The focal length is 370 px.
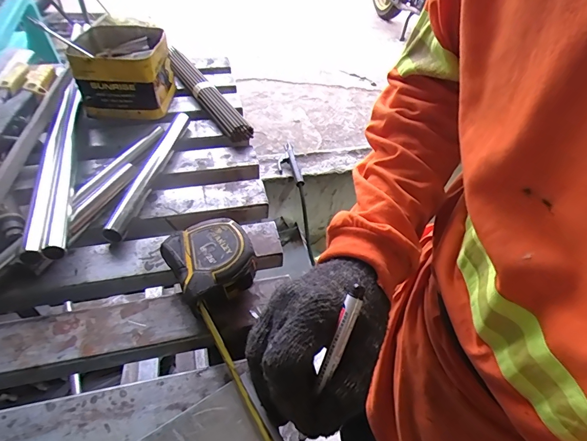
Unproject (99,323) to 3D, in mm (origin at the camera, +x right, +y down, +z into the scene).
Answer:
(-169, 90, 323)

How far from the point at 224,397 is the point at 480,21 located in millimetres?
317

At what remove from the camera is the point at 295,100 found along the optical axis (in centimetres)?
186.6

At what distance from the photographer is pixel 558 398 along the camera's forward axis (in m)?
0.219

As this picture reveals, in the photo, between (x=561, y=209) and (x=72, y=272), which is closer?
(x=561, y=209)

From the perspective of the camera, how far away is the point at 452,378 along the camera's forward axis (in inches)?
13.17

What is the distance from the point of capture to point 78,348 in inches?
12.01

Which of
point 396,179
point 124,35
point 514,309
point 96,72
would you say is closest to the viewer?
point 514,309

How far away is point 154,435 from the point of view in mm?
264

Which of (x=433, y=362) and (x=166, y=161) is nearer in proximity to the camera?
(x=433, y=362)

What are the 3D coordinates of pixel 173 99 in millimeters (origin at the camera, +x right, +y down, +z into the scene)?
(-194, -196, 599)

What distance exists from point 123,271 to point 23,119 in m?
0.291

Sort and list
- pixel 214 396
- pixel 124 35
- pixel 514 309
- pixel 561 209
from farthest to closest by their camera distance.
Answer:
pixel 124 35, pixel 214 396, pixel 514 309, pixel 561 209

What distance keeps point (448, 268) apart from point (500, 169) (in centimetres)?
11.0

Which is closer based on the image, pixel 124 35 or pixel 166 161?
pixel 166 161

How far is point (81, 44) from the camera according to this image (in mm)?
546

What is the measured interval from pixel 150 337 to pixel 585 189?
12.59 inches

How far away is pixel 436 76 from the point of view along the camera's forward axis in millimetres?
334

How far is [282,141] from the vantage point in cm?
162.1

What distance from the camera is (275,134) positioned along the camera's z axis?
1646mm

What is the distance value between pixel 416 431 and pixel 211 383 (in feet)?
0.791

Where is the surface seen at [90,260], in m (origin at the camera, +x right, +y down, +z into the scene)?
(-0.203, 0.040, 0.368)
